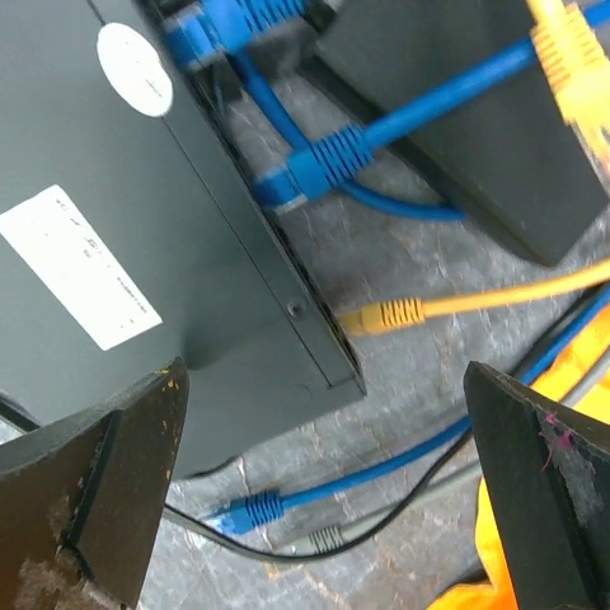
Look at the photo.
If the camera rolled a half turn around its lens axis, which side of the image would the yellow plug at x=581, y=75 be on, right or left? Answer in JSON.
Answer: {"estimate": "left"}
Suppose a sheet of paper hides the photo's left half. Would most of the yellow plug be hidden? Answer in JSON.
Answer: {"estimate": "no"}
